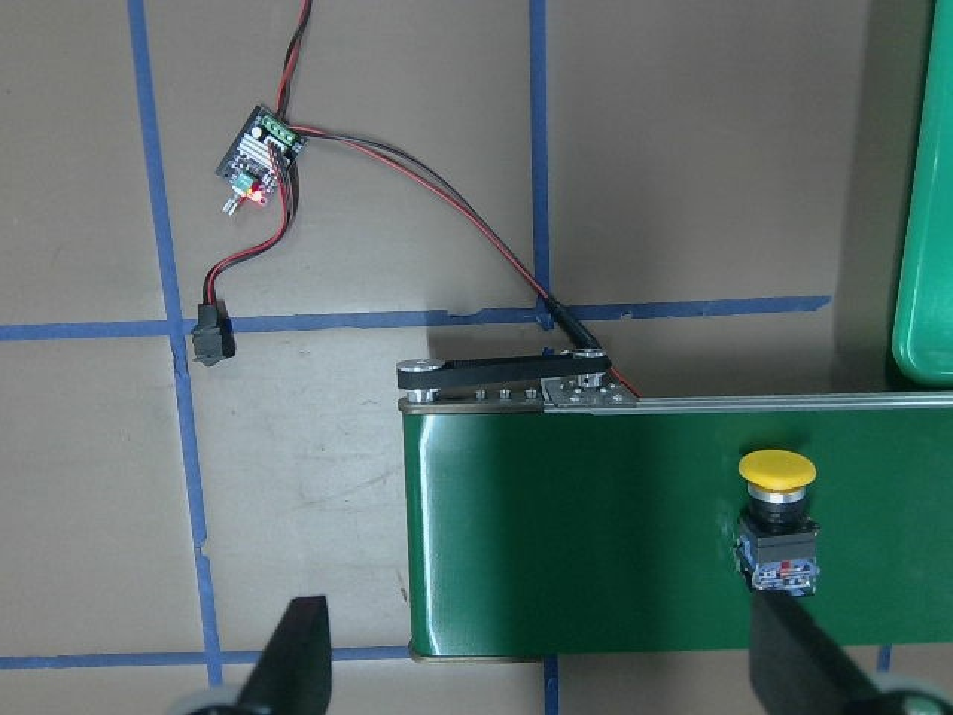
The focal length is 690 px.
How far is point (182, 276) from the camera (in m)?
0.441
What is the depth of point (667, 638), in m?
0.408
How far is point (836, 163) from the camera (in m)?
0.430
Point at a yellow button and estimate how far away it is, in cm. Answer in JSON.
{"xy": [776, 469], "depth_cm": 37.6}
